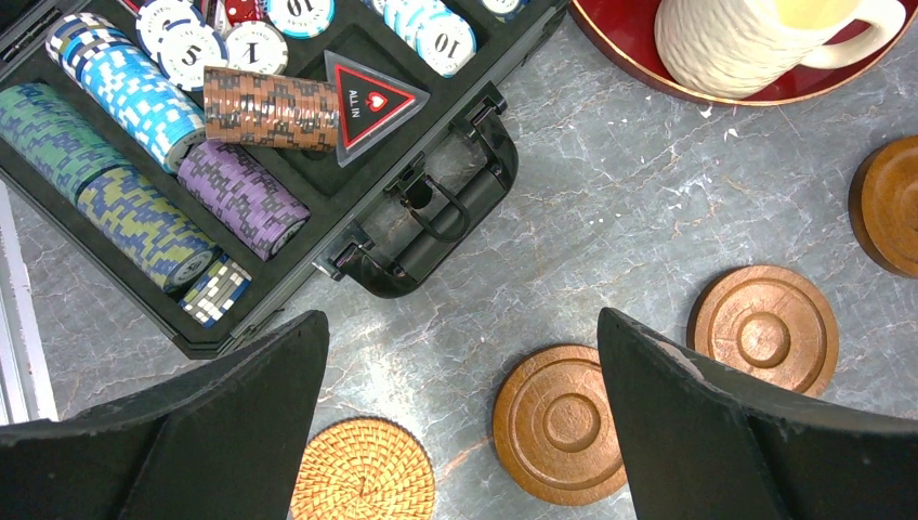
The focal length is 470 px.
Along the gripper's pointing direction, the darker coaster at (884, 186) lies ahead of the fingertips by 7.2 inches.
In the photo, the darker coaster at (884, 186) is found to the right of the gripper.
Horizontally, the woven coaster at (365, 479) is offset from the gripper to the left.
